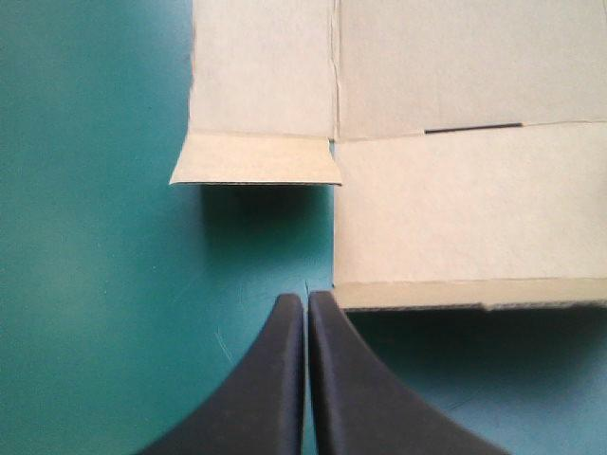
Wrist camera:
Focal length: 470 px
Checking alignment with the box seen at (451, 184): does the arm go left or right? right
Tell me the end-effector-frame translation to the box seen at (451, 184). right 3.8 in, then down 0.9 in, then forward 7.1 in
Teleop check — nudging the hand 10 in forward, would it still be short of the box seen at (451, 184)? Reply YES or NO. NO
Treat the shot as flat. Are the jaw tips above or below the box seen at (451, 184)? below
